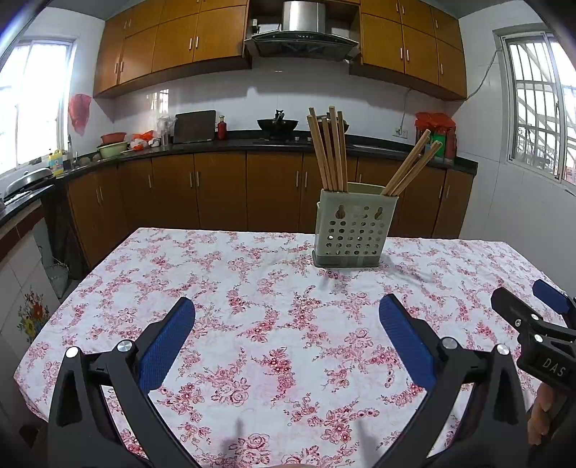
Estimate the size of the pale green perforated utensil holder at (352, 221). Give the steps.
Physical size ≈ 15.3 cm
Edge pixels: (351, 267), (359, 183)
Apparent size = √((359 − 351)² + (267 − 183)²) = 84 px
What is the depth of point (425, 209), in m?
1.527
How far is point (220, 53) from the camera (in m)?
1.199
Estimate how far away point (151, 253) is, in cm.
39.5
